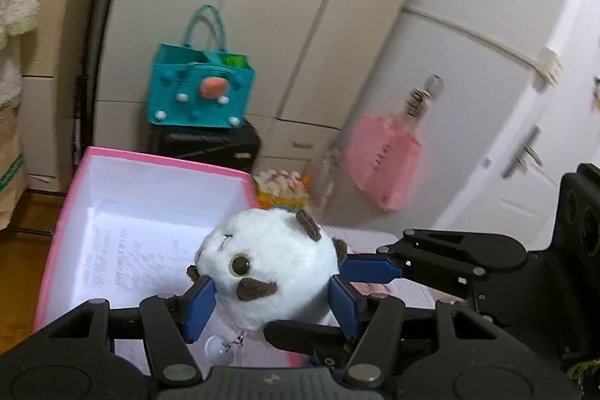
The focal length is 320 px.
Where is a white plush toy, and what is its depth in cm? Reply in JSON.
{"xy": [271, 264], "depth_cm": 14.3}
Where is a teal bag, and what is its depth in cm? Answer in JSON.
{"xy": [182, 97], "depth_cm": 81.8}
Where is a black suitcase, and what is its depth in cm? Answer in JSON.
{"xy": [234, 147], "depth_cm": 97.1}
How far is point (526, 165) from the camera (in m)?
0.852
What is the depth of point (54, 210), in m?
1.090
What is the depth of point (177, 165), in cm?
36.9
